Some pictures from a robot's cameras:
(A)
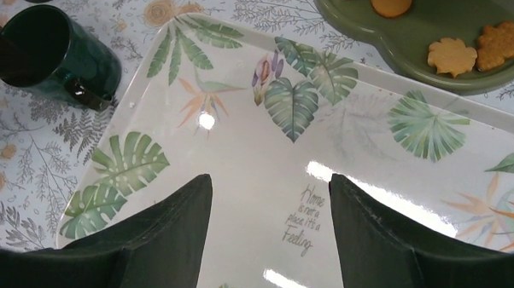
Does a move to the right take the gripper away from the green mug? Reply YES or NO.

YES

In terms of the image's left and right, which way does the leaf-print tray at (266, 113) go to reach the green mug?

left

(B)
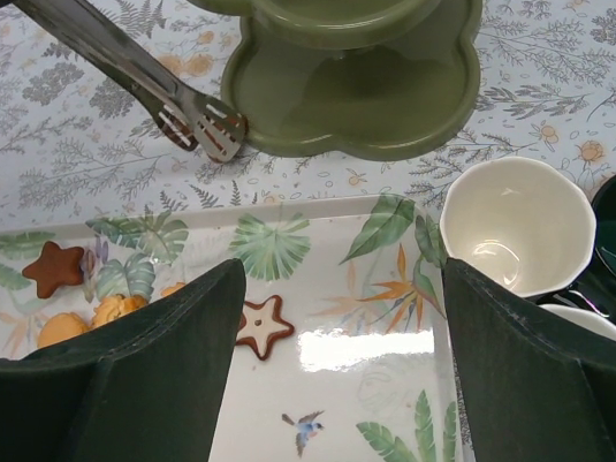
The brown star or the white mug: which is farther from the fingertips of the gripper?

brown star

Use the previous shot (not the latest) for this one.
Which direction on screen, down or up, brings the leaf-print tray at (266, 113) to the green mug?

up

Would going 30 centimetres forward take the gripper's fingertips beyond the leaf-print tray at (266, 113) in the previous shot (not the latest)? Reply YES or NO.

YES

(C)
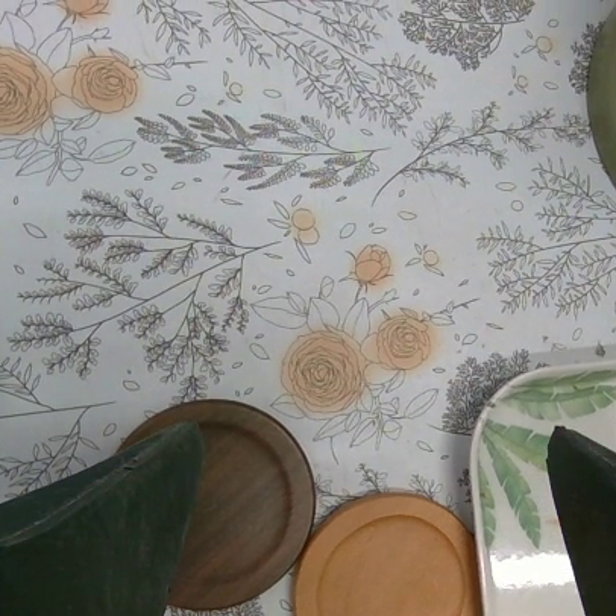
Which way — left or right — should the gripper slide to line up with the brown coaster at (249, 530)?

left

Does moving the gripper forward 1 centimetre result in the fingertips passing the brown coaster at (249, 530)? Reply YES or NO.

NO

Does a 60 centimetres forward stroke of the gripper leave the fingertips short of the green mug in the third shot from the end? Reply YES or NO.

NO

